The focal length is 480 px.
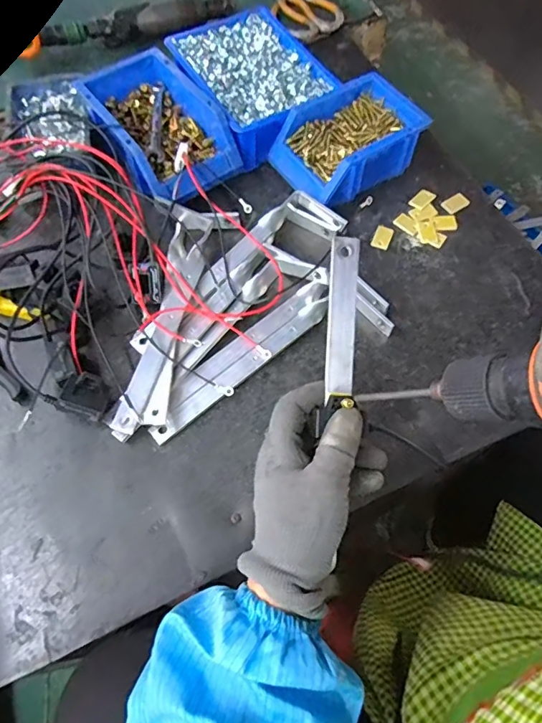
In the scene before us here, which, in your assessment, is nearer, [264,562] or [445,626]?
[264,562]

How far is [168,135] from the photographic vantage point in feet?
1.86

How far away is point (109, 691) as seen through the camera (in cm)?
34.9

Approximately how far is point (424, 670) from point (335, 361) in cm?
29.2

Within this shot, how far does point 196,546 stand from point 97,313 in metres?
0.25

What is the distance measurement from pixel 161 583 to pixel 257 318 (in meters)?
0.26

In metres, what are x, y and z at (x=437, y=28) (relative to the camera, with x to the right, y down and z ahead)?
(0.700, -1.398, 2.019)

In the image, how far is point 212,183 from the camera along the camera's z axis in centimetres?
55.0

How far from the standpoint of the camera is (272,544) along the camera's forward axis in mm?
300

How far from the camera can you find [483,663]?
40.8cm

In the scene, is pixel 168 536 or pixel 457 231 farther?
pixel 457 231

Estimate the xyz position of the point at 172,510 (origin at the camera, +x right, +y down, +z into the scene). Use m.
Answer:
(-0.085, 0.129, 0.416)

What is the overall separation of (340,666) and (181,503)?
0.19m

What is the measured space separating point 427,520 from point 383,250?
76.0 cm

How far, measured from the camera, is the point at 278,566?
0.29m

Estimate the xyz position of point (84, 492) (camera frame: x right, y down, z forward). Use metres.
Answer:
(-0.163, 0.115, 0.421)

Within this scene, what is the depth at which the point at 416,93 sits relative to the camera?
1717mm

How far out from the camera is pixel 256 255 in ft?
1.68

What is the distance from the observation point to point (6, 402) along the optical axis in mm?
455

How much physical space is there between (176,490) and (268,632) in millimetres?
172

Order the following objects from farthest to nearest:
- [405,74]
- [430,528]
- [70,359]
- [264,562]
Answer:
[405,74] → [430,528] → [70,359] → [264,562]

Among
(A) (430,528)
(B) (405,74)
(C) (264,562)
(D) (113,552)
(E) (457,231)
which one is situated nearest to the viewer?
(C) (264,562)

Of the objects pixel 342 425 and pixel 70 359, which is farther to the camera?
pixel 70 359
